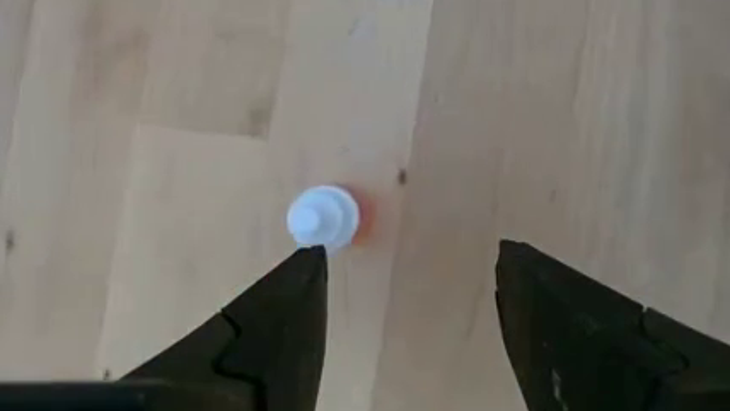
[request] Should the jaws be shifted right to match up with the white cap @ column 324, row 217?
[reply] no
[request] Estimate how much forward motion is left before the fingertips come level with the white cap @ column 324, row 217.
[reply] 5.5 centimeters
